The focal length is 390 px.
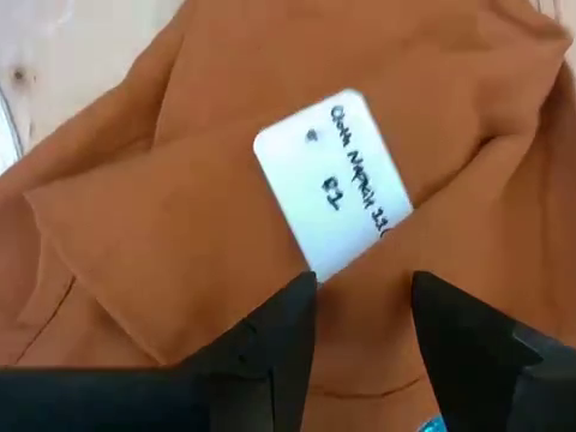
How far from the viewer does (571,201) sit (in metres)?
0.122

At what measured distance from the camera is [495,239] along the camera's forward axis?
12.1 cm

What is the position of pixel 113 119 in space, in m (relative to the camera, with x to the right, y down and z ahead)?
(-0.056, -0.031, 0.131)

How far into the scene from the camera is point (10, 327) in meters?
0.128

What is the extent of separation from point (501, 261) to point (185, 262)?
100 mm

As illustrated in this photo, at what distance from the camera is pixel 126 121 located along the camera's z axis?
0.435ft

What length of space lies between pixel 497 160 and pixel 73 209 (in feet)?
0.432

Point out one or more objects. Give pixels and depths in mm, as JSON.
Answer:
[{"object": "orange napkin", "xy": [180, 216], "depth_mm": 120}, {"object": "white tag", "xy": [333, 181], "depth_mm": 116}]

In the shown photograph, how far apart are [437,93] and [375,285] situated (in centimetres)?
6.3

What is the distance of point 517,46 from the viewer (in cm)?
11.9

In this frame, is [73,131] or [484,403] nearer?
[484,403]

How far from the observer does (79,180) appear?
124 millimetres

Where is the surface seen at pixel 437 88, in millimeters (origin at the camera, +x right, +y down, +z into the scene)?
(47, -40, 118)

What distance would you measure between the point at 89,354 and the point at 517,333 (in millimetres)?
116

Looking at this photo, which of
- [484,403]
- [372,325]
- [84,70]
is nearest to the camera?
[484,403]

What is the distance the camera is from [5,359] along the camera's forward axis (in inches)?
4.97

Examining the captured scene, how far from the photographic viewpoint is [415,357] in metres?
0.114

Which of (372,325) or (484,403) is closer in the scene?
(484,403)
